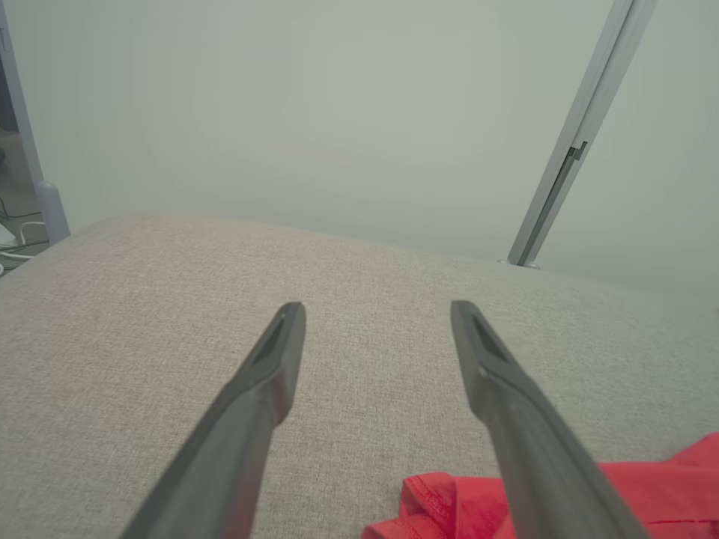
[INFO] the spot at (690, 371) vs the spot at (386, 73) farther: The spot at (386, 73).
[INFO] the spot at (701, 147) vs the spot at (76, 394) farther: The spot at (701, 147).
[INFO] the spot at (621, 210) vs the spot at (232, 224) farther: The spot at (621, 210).
